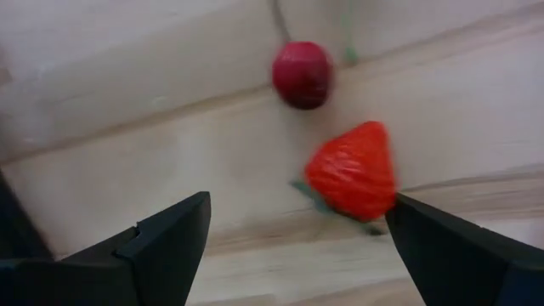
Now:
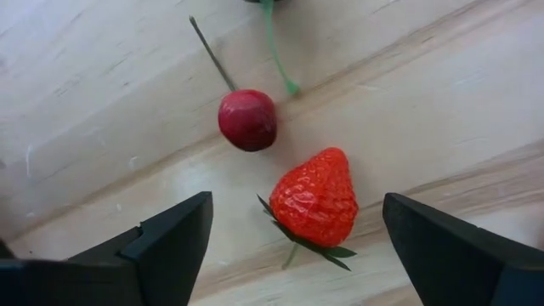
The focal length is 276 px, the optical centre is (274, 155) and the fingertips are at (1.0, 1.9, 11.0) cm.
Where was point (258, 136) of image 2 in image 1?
[314, 93]
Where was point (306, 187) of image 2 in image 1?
[352, 155]
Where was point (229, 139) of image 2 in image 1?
[278, 92]
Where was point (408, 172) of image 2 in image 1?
[439, 165]
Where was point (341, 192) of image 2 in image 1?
[383, 165]
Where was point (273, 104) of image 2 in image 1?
[332, 63]
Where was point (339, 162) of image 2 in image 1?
[383, 137]
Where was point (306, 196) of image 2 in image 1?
[351, 164]
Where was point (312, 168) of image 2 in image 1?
[358, 138]
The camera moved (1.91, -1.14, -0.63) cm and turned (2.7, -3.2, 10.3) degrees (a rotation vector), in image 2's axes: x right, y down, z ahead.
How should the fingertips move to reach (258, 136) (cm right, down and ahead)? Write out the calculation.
Same point in image 1: (314, 93)
Lens distortion: small
Without the rotation = (314, 93) rotated by (-2.7, 3.2, -10.3) degrees = (319, 99)
Disparity in x = 319 - 258 = 61 px
Pixels from centre = 319 - 274 = 45 px
Depth = (focal length · move right - pixels from centre · move ahead) / disparity = (276 · 1.91 - 45 · (-0.63)) / 61 = (527.16 - (-28.35)) / 61 = 555.51 / 61 = 9.1 cm
Right of the camera = (x - centre x) · depth / focal length = (258 - 274) · 9.1 / 276 = -0.5 cm
Down from the camera = (y - centre y) · depth / focal length = (136 - 155) · 9.1 / 276 = -0.6 cm
From the fingertips = (right, down, depth) - fingertips = (-0.5, -0.6, 9.1) - (1.0, 1.9, 11.0) = (-1.5, -2.5, -1.9) cm
Is that point where the fingertips would close? no
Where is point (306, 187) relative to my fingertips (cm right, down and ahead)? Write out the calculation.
Same point in image 1: (352, 155)
Lens distortion: small
Without the rotation = (352, 155) rotated by (-2.7, 3.2, -10.3) degrees = (369, 152)
Disparity in x = 369 - 306 = 63 px
Pixels from centre = 369 - 274 = 95 px
Depth = (focal length · move right - pixels from centre · move ahead) / disparity = (276 · 1.91 - 95 · (-0.63)) / 63 = (527.16 - (-59.85)) / 63 = 587.01 / 63 = 9.3 cm
Right of the camera = (x - centre x) · depth / focal length = (306 - 274) · 9.3 / 276 = 1.1 cm
Down from the camera = (y - centre y) · depth / focal length = (187 - 155) · 9.3 / 276 = 1.1 cm
From the fingertips = (right, down, depth) - fingertips = (1.1, 1.1, 9.3) - (1.0, 1.9, 11.0) = (0.1, -0.8, -1.7) cm
Is that point where the fingertips would close? maybe
